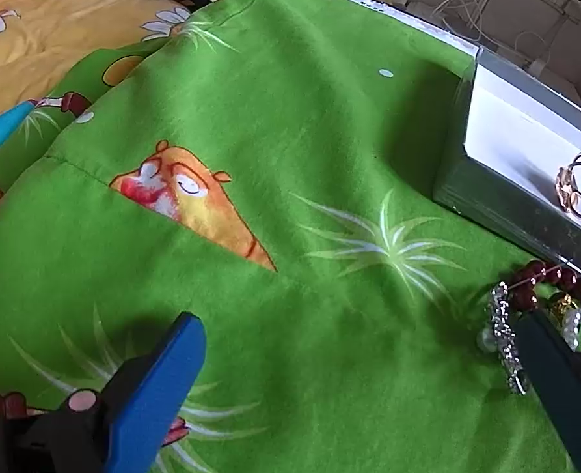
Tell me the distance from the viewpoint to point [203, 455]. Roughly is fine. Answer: About 11 centimeters.
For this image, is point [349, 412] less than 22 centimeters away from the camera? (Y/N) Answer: Y.
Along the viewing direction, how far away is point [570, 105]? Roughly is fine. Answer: About 26 centimeters.
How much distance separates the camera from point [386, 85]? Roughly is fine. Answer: About 25 centimeters.
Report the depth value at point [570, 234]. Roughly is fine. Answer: About 16 centimeters.
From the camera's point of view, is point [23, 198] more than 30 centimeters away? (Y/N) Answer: N.
